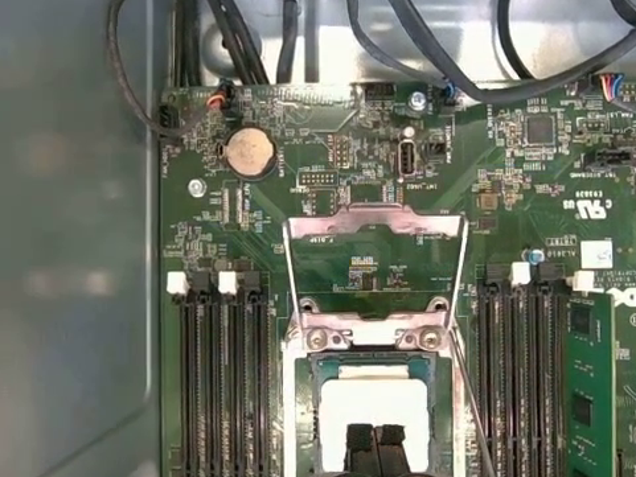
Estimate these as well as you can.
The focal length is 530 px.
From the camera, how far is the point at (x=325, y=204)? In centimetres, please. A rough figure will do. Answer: 22 cm.
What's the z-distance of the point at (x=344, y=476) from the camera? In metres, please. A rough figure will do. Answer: 0.12 m.
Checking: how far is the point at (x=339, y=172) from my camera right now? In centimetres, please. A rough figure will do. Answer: 22 cm.
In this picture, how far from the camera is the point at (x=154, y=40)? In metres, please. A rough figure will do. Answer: 0.23 m.
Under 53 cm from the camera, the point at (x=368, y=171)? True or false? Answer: True.
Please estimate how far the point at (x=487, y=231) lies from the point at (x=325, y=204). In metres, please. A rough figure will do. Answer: 0.07 m.
